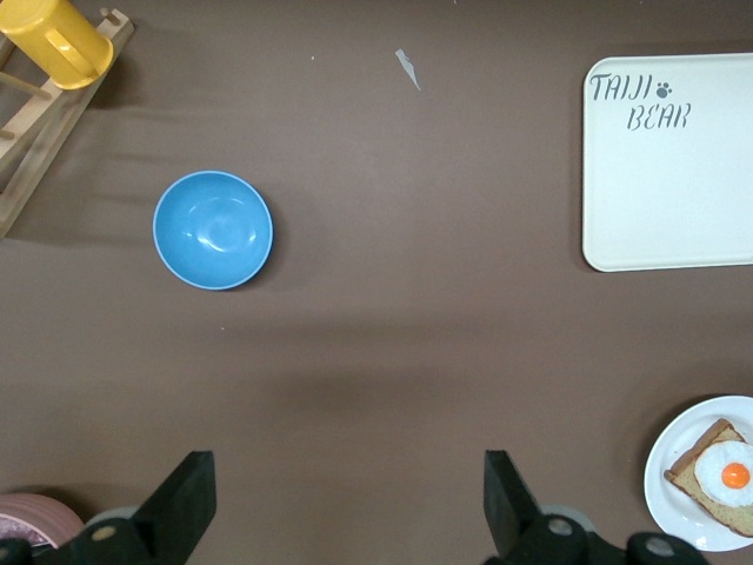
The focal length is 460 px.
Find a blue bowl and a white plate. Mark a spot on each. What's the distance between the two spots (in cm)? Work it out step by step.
Blue bowl: at (213, 220), depth ≈ 55.9 cm
White plate: at (667, 120), depth ≈ 57.8 cm
Difference across the image ≈ 58.7 cm
Depth difference = 57.8 − 55.9 = 1.9 cm
Total distance = √(difference across the image² + depth difference²) = √(58.7² + 1.9²) = 58.7 cm
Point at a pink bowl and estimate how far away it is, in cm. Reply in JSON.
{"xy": [38, 514], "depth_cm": 53.9}
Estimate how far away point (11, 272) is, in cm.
56.8
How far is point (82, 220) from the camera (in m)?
0.565
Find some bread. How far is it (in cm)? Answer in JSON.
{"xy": [678, 479], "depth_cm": 61.2}
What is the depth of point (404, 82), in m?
0.560
